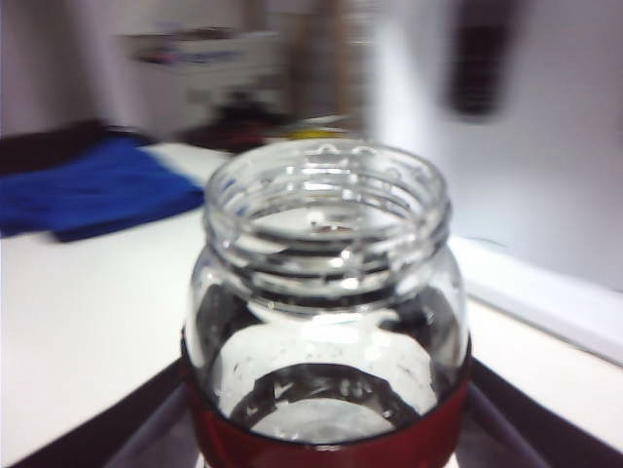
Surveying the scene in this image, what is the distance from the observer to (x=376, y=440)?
69mm

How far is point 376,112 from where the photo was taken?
324 mm

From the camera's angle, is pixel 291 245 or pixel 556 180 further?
pixel 556 180

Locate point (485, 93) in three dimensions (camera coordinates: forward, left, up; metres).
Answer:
(0.278, -0.105, 0.088)

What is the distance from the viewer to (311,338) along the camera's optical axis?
0.079 metres

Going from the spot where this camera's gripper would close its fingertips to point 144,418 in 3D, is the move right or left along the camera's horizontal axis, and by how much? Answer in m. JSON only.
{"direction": "left", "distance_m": 0.019}

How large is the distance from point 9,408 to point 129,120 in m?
2.124

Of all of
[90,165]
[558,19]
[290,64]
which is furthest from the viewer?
[290,64]

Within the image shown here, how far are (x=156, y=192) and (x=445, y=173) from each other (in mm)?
281

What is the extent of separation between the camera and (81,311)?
325 mm

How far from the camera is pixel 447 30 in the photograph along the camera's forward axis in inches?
10.69

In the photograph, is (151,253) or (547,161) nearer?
(547,161)

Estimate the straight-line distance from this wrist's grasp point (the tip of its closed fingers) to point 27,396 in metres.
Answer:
0.234

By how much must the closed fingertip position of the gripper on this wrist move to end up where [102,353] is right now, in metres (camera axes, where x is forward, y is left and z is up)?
(0.192, 0.130, -0.040)

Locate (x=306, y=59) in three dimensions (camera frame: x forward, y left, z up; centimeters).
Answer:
(224.9, 5.5, 87.6)

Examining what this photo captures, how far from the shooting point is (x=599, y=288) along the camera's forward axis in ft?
0.998

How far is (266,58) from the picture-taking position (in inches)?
82.36

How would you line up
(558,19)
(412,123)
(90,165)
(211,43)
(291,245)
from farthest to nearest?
(211,43), (90,165), (412,123), (558,19), (291,245)

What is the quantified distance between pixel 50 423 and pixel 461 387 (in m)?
0.249

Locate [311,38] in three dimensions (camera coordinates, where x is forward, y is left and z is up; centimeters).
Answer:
(217.3, 3.0, 95.0)

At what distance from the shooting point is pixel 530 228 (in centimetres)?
32.3

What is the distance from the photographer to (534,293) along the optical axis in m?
0.312

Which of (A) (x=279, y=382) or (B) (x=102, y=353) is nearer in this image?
(A) (x=279, y=382)

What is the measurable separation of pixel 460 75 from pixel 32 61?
3485mm

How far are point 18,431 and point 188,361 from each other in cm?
22.3

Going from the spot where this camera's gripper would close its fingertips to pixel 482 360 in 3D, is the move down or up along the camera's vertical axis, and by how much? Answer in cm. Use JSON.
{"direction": "down", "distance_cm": 4.3}

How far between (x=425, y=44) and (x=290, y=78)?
6.865 ft
